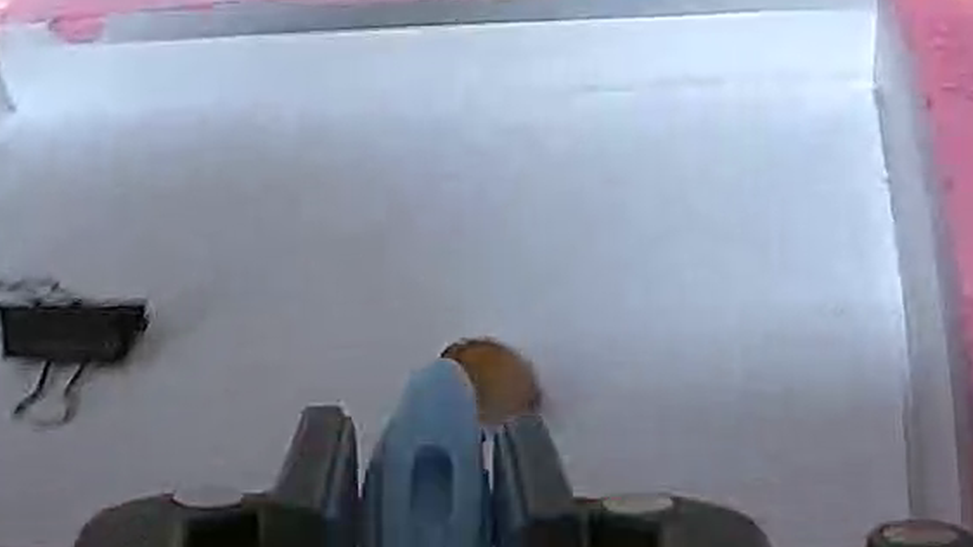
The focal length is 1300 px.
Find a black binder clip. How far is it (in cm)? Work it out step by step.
Pixel: (54, 329)
Opposite edges: (50, 424), (76, 297)
Size in pixels = √((76 - 50)² + (424 - 297)²) = 130 px
Actual size ≈ 3.2 cm
Depth = focal length · actual size / size in pixels = 1300 · 3.2 / 130 = 32.0 cm
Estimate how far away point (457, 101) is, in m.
0.394
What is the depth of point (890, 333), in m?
0.274
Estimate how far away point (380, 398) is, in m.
0.284
